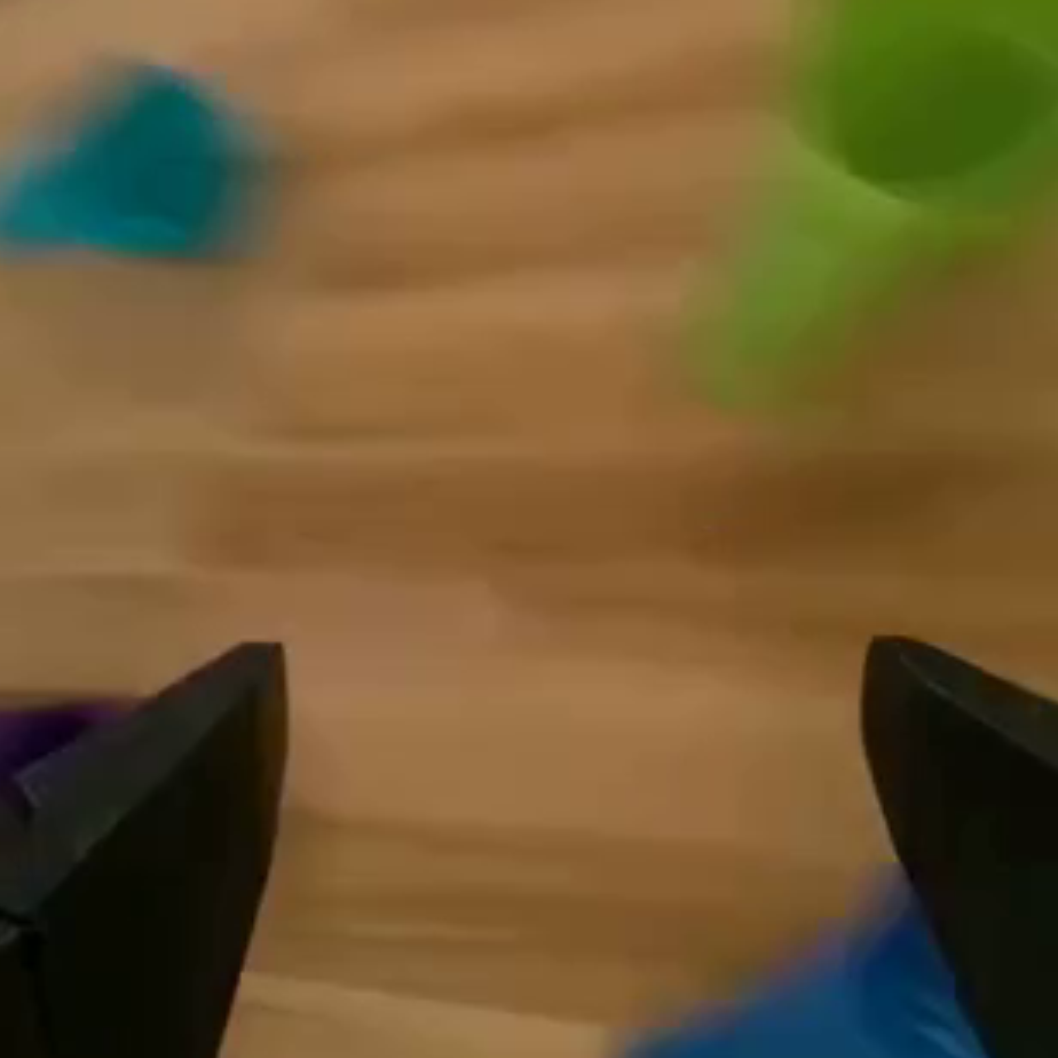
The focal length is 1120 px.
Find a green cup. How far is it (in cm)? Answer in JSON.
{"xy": [966, 25], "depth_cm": 30.1}
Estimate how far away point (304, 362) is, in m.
0.380
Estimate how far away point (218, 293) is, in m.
0.395
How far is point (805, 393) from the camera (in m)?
0.317
